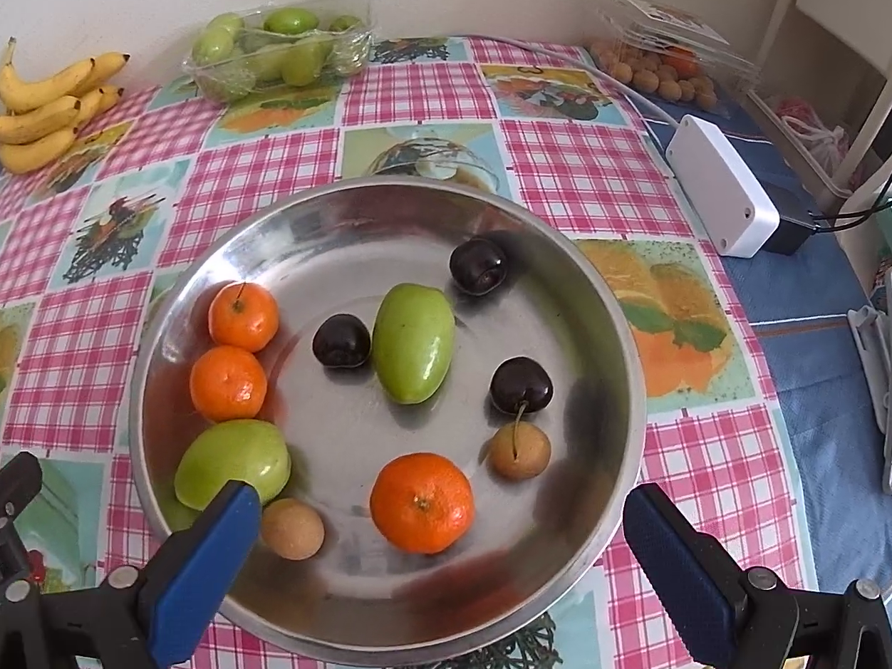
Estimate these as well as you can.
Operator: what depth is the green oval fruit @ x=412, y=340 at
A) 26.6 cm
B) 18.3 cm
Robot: B) 18.3 cm
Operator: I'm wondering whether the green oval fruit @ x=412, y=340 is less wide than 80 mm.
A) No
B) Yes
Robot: B) Yes
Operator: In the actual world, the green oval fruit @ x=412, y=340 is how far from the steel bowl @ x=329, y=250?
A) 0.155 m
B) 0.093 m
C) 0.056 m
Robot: B) 0.093 m
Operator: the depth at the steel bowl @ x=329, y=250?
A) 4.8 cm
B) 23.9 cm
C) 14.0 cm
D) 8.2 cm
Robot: B) 23.9 cm
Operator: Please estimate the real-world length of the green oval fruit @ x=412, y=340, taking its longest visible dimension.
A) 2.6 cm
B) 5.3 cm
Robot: B) 5.3 cm
